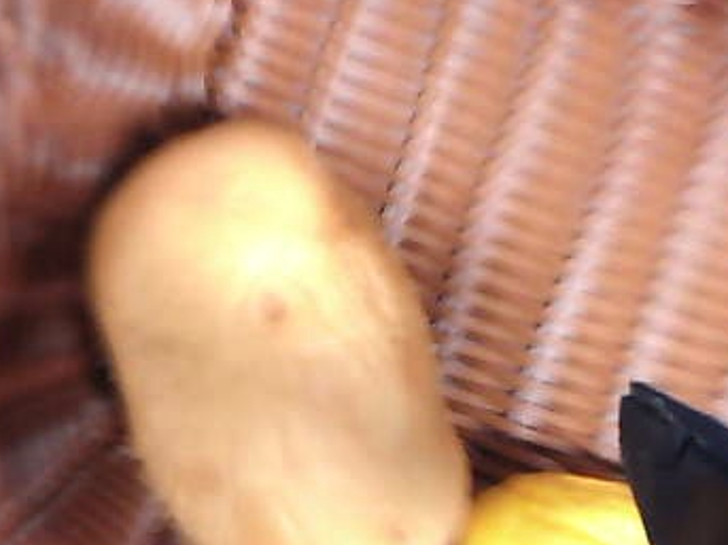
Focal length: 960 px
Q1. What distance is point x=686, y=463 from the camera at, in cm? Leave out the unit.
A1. 10.9

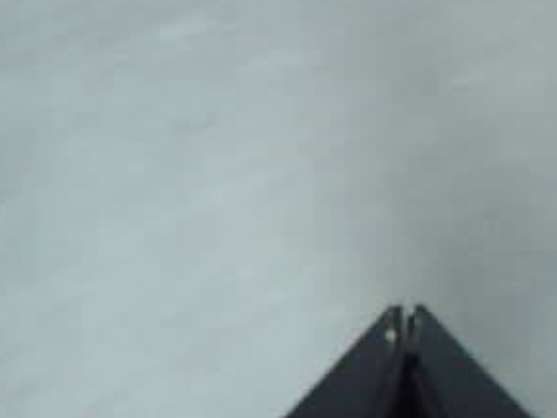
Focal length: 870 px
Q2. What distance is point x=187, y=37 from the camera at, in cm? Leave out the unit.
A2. 67.8

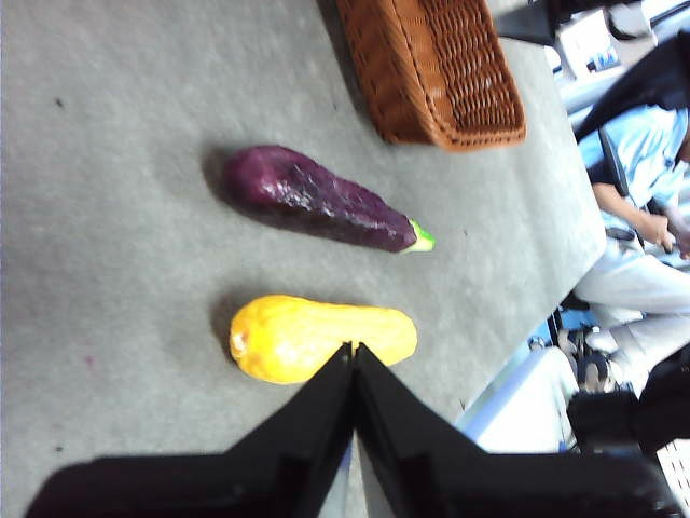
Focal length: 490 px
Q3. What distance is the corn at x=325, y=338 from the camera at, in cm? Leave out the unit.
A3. 24.5

